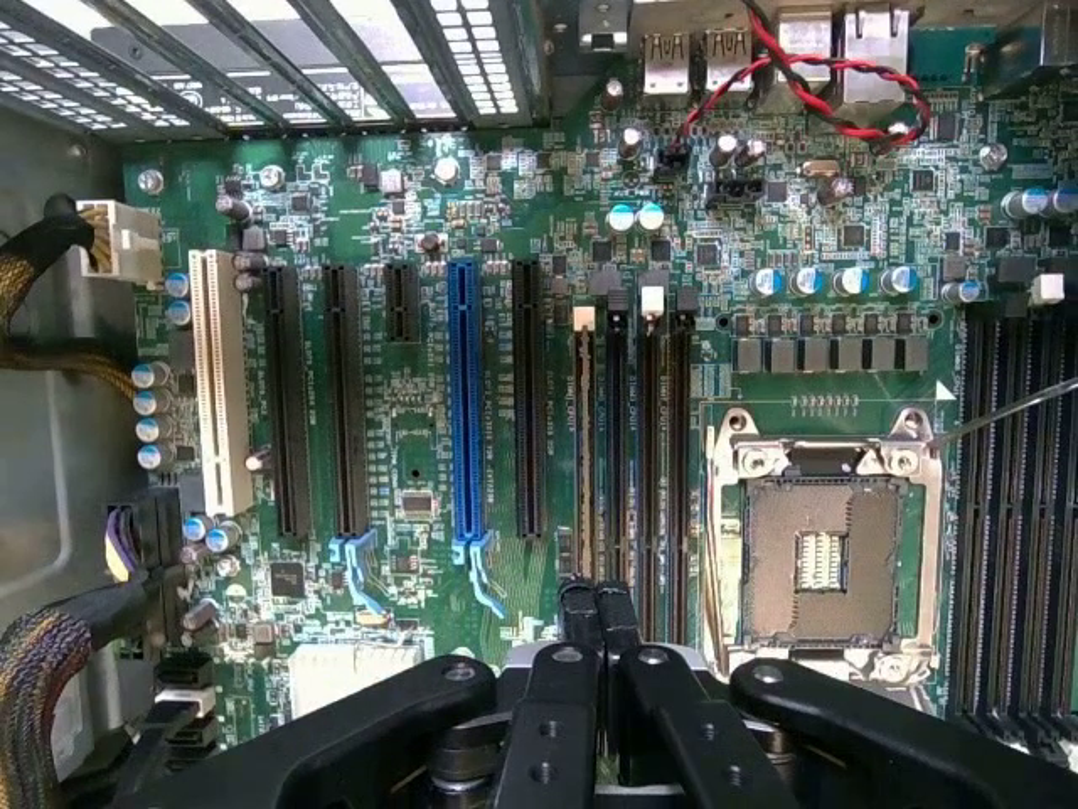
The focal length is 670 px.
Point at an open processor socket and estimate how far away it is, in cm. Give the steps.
Location: (821, 565)
Edges: (708, 546), (939, 546)
Apparent size = 939 - 708 = 231 px
Physical size ≈ 7.5 cm
Distance = focal length * physical size / apparent size = 670 * 7.5 / 231 = 21.8 cm
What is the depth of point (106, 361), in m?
0.214
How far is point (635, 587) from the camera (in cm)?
22.2
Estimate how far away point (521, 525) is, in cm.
21.8
